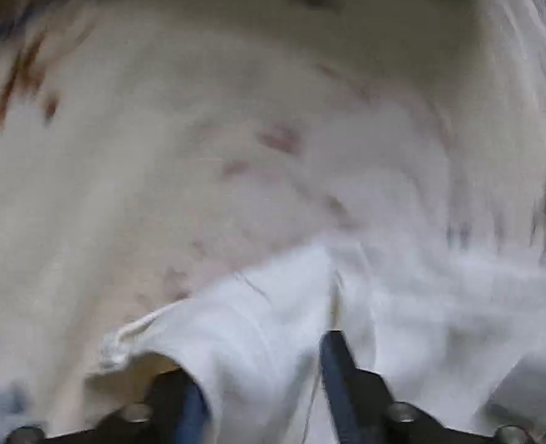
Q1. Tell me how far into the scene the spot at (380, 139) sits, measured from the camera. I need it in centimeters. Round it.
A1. Roughly 24cm.

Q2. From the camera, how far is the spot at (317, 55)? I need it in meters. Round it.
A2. Roughly 0.23m.

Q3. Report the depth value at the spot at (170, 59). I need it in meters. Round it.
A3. Roughly 0.20m.

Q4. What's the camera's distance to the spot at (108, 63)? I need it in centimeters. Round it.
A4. Roughly 19cm.

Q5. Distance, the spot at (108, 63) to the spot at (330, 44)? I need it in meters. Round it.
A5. Roughly 0.14m.

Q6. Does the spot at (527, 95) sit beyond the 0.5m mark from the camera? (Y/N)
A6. N.

